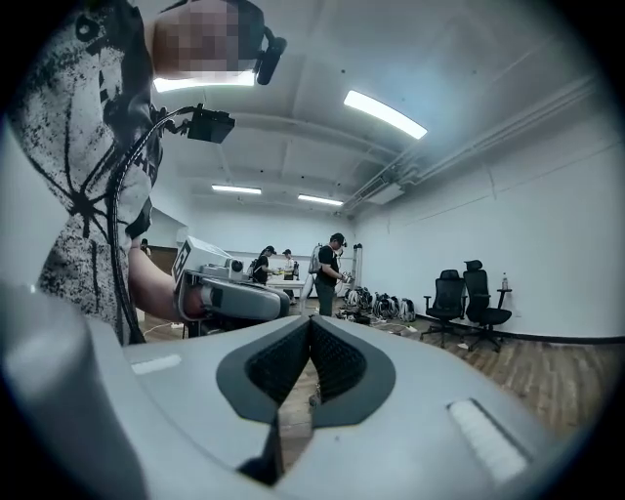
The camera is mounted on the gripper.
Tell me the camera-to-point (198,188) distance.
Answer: 3.9 m
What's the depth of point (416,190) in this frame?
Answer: 3.0 m
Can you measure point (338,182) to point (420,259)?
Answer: 2.9 m
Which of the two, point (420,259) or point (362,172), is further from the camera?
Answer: point (362,172)
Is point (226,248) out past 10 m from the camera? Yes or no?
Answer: no
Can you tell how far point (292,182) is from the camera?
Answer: 3.8 m
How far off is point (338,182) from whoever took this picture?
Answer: 4.0 m
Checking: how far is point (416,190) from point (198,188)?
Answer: 6.2 m
